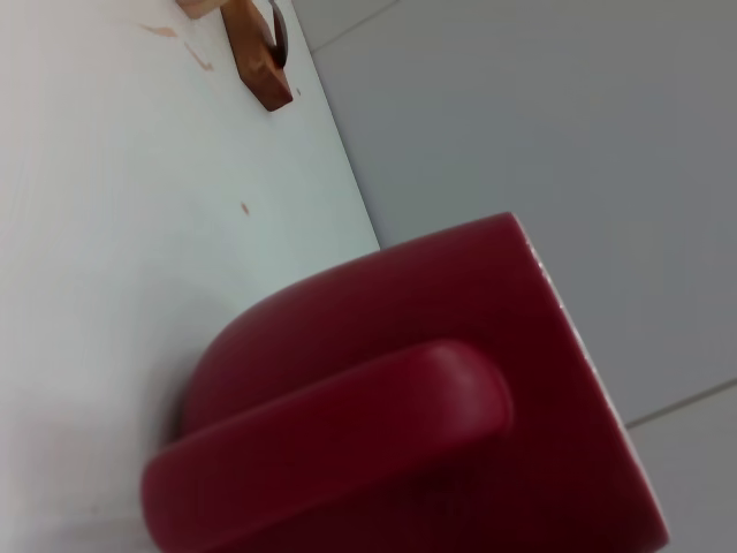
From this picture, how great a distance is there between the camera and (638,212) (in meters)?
0.44

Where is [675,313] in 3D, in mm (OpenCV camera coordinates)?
(173, 21, 408)

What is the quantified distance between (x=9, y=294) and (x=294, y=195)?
0.22 metres

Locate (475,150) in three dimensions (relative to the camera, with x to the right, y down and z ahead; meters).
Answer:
(0.072, -0.094, 0.511)

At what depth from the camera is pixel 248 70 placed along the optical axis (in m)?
0.33

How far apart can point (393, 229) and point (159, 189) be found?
0.33 m

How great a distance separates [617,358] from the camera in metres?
0.41

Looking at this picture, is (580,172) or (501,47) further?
(501,47)

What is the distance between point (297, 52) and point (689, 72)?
0.938 ft

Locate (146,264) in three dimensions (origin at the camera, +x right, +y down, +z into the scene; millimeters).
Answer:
(-55, -3, 168)

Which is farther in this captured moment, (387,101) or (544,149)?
(387,101)

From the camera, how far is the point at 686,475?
37.5 centimetres

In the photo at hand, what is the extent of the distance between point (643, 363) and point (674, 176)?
0.409 feet

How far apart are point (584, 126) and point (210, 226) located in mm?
343

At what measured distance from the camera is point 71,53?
0.18m

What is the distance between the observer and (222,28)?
346mm

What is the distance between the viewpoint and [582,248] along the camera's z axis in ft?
1.47

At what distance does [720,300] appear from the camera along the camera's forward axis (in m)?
0.40

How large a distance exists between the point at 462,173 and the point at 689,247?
162 millimetres

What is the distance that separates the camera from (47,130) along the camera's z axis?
0.501 ft

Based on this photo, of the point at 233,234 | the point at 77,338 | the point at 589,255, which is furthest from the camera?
the point at 589,255

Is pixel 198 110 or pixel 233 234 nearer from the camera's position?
pixel 233 234

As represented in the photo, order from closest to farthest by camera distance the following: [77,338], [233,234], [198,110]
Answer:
[77,338] → [233,234] → [198,110]
